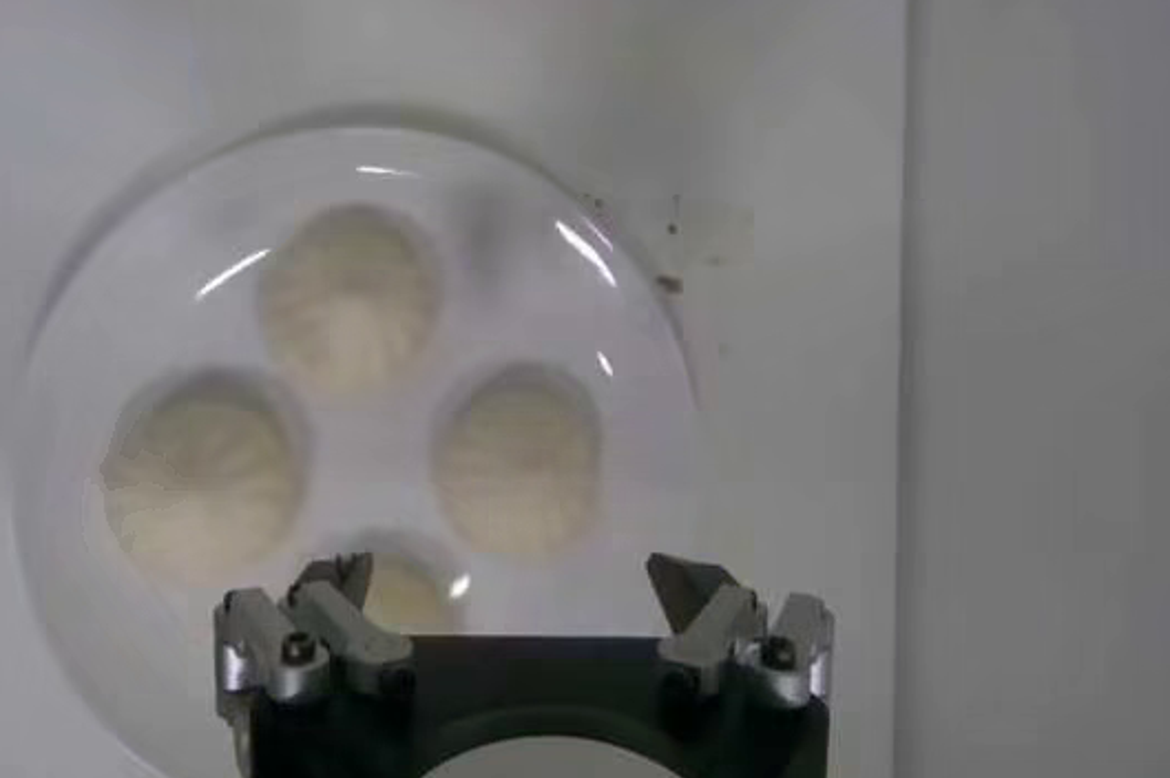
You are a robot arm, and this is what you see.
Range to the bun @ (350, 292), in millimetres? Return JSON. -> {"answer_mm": 349}
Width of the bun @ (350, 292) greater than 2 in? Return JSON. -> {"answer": true}
